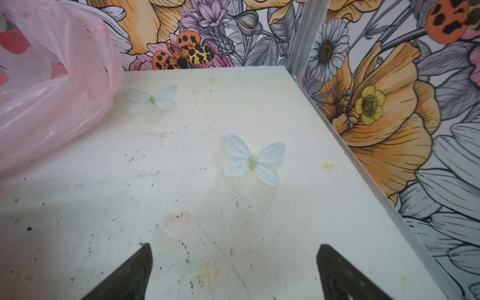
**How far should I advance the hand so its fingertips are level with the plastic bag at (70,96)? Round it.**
0.17 meters forward.

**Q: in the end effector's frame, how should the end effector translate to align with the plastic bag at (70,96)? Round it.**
You'd go 0.21 meters left and 0.06 meters up.

